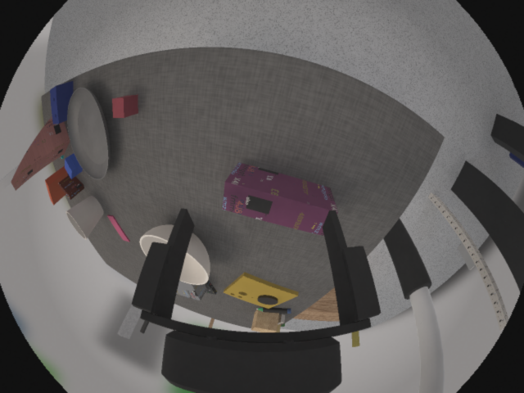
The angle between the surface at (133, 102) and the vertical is 0 deg.
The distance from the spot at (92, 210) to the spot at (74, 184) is 10.3 centimeters.
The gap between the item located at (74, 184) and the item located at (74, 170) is 4.9 centimeters.
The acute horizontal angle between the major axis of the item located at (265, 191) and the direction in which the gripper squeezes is 12 deg.
